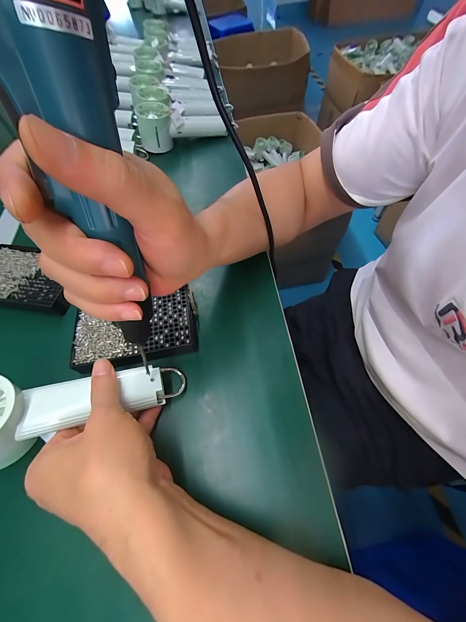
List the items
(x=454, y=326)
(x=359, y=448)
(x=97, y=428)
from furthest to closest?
(x=359, y=448) → (x=454, y=326) → (x=97, y=428)

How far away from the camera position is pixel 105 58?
0.333 feet

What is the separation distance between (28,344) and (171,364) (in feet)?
0.679

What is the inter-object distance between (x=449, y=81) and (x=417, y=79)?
0.093 feet

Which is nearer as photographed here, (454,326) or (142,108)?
(454,326)

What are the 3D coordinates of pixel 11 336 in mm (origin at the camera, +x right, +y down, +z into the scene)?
(-290, 33, 319)

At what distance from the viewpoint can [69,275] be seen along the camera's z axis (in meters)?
0.131

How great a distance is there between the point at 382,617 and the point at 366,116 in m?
0.392

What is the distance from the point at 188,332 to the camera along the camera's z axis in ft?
0.927

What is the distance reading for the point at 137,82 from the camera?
517 millimetres

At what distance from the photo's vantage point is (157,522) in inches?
5.68

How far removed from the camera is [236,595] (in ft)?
0.431

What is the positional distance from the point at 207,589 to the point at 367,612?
4.16 inches

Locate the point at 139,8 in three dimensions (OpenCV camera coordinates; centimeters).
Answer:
(-42.8, -137.7, 111.0)

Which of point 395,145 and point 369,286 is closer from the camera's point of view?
point 395,145

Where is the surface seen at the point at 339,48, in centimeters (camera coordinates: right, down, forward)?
(71.1, -175.0, 162.8)

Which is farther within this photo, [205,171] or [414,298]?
[205,171]

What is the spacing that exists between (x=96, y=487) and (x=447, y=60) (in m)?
0.378

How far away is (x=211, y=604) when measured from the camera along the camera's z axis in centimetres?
12.4

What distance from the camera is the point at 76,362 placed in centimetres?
26.5

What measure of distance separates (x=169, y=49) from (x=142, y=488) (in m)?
0.953

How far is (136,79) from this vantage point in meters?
0.519

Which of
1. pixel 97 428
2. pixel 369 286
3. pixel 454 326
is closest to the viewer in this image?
pixel 97 428
